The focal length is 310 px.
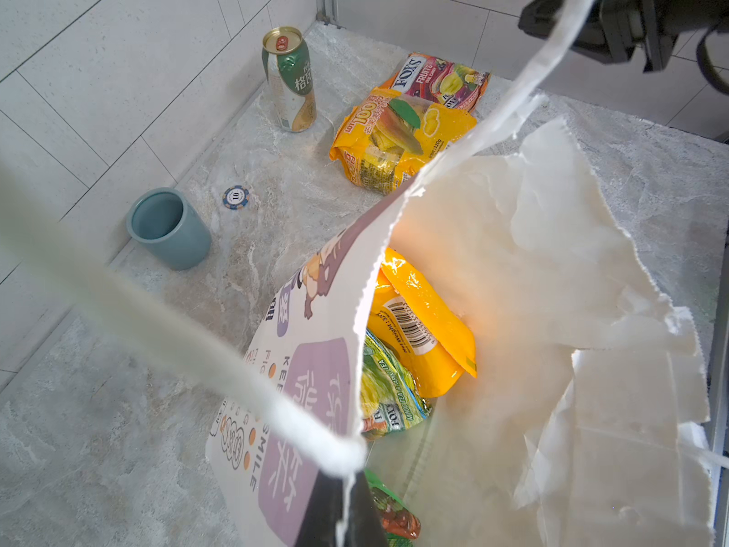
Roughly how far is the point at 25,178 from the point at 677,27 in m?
0.626

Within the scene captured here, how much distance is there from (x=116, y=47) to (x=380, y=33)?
1.514ft

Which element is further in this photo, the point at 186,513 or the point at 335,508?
the point at 186,513

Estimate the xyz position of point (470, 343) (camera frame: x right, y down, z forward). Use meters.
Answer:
(0.097, 0.061, 0.291)

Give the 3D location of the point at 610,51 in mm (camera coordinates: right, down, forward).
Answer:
(206, -175, 286)

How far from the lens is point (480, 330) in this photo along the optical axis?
28.9cm

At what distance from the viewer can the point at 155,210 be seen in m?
0.386

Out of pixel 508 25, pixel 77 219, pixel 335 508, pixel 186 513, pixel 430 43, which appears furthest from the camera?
pixel 430 43

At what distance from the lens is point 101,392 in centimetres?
34.1

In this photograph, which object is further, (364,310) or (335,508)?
(364,310)

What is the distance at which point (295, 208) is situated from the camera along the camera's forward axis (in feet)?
1.486

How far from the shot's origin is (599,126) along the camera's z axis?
529mm

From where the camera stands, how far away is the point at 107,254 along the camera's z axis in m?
0.426

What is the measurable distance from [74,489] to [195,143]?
477 millimetres

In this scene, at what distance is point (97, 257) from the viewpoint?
0.412m

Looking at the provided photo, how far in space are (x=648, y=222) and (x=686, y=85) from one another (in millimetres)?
256

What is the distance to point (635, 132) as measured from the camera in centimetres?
52.4
